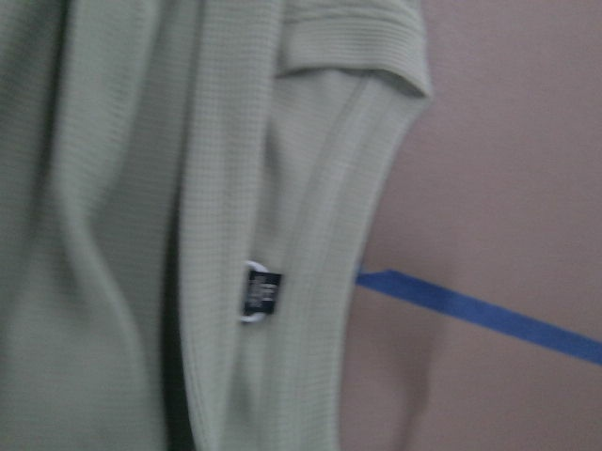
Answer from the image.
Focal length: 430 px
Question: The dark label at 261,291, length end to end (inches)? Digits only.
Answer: 0.5

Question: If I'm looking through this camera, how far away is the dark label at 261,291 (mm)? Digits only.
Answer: 150

